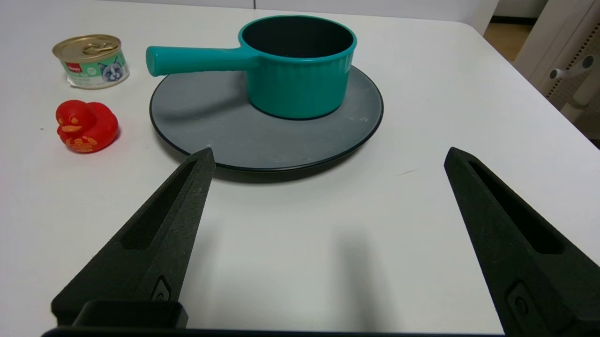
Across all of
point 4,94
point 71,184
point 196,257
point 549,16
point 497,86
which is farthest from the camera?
point 549,16

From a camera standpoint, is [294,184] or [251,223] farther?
[294,184]

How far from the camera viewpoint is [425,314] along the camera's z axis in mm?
176

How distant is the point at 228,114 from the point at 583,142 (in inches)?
14.19

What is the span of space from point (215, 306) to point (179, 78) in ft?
0.802

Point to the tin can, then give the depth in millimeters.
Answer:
(91, 61), 323 millimeters

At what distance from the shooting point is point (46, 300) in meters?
0.173

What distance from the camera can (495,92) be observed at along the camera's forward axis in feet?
1.251

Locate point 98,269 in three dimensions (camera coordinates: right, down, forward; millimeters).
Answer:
(-48, 23, 71)

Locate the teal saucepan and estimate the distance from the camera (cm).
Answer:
[300, 70], 25.9 cm

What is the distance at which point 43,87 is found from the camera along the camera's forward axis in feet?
1.109

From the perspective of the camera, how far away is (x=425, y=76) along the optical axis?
0.405m

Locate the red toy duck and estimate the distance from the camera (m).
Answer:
(87, 126), 0.254 m

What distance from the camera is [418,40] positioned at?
0.503m

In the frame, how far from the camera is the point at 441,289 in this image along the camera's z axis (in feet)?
0.615

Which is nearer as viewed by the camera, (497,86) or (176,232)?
(176,232)

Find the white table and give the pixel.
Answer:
(290,244)

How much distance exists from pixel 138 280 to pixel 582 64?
4.037 ft

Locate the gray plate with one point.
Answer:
(210, 135)

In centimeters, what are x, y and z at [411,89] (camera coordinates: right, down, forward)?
(13.5, -10.3, 37.6)

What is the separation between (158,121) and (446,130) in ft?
0.906

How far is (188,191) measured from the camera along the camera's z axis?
100mm
